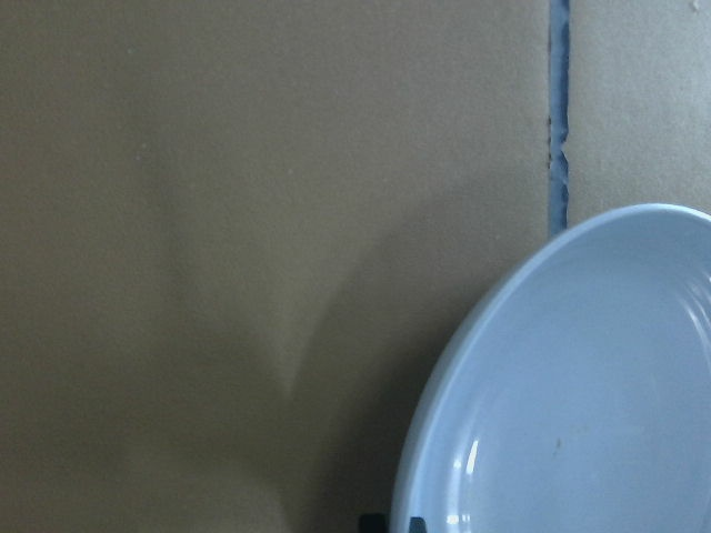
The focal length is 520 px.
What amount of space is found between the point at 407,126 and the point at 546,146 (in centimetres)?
5.9

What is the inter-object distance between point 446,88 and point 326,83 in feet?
0.139

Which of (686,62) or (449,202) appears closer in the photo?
(449,202)

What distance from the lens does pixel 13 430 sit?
0.408ft

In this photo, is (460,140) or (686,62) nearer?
(460,140)

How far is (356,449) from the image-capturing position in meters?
0.165

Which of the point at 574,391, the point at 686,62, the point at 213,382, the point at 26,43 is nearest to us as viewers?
the point at 26,43

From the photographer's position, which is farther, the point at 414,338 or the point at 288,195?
the point at 414,338

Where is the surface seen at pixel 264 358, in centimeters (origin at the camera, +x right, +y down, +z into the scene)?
(-2.6, 2.6, 15.0)

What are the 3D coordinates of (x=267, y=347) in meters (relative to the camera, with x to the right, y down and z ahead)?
(-0.026, 0.022, 0.150)

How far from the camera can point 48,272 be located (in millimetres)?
125

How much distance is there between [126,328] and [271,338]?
3.9 centimetres

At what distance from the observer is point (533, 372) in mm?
183

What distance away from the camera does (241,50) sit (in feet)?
0.459

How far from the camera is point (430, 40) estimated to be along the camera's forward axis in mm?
165

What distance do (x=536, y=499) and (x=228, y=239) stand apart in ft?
0.462

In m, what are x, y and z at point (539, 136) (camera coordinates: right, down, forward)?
(0.066, -0.048, 0.187)

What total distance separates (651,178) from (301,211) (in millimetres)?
155

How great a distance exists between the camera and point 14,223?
12.1 centimetres

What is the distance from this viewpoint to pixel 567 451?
0.191 meters

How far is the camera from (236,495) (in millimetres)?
149

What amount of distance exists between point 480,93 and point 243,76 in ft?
0.264

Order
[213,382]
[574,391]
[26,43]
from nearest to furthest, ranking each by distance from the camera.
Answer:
[26,43], [213,382], [574,391]
